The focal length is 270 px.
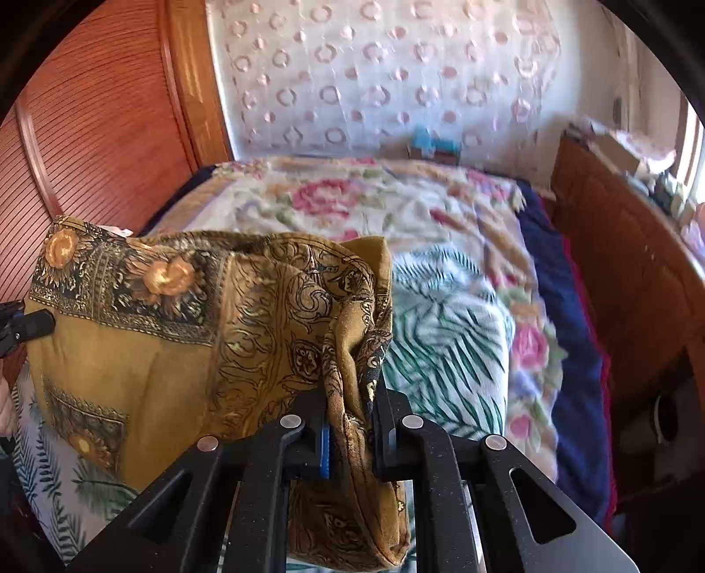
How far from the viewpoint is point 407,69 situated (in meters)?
1.184

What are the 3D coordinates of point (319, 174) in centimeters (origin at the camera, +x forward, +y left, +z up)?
(102.2, 12.8, 50.8)

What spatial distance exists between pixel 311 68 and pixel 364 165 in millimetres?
1011

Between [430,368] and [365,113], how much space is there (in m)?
1.786

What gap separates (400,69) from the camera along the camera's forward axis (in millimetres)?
1196

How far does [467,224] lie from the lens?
76.0cm

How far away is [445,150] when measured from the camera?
1.391 metres

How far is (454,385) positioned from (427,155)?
155.4 centimetres

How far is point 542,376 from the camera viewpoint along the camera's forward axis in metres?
0.436

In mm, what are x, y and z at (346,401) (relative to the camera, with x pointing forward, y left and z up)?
(92, 2, -35)

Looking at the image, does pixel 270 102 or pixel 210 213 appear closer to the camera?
pixel 210 213

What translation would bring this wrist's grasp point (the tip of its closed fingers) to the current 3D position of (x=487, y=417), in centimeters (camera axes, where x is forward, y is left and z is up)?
(4.4, -10.0, -5.0)

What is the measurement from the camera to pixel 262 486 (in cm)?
5.3

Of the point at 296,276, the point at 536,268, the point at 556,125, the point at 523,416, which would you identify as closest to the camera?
the point at 296,276

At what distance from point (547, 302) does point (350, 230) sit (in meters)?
0.565

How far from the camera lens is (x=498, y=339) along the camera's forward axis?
21.7 cm

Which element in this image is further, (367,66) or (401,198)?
(367,66)

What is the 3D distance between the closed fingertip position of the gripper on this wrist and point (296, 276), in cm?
6.8

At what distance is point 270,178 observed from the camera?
3.432ft

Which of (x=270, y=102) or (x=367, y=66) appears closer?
(x=367, y=66)

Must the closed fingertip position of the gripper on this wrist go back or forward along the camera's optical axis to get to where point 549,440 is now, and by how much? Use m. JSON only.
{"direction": "forward", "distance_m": 0.218}

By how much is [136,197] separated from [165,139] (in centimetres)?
29.1

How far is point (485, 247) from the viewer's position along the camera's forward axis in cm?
68.7

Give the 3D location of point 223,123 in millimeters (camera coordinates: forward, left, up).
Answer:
(1644, 1002, 1385)

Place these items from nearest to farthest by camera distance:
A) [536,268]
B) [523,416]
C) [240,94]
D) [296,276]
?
[296,276] → [523,416] → [536,268] → [240,94]

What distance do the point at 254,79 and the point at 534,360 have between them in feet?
7.197

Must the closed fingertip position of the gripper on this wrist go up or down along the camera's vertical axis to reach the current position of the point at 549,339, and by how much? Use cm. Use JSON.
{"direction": "down", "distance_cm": 4.8}
